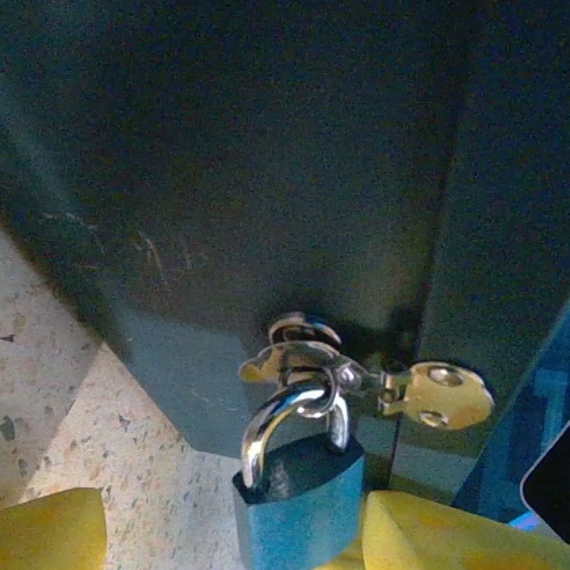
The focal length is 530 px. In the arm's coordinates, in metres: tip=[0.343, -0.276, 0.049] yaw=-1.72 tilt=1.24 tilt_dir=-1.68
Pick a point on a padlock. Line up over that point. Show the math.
Padlock: pixel (297, 493)
Going straight down, the gripper lands at: (54, 469)
Offset right in the picture ≈ 0.002 m
Offset up in the picture ≈ 0.007 m (measured in the arm's xy plane; from this camera angle, the point appears below the landing spot)
Picture right, in the arm's axes = (cos(yaw), sin(yaw)) = (cos(-1.72), sin(-1.72)) = (-0.149, -0.989)
Picture up, in the arm's axes = (-sin(yaw), cos(yaw)) = (0.989, -0.149)
Move = offset right × picture right + offset up × picture up = 0.002 × (-0.149, -0.989) + 0.007 × (0.989, -0.149) = (0.007, -0.003) m
Goal = tip + move = (0.343, -0.276) + (0.007, -0.003) = (0.350, -0.279) m
Length of the move = √(0.007² + (-0.003)²) = 0.008 m
Lined up before the move (within 0.02 m)? 0.008 < 0.02, so yes
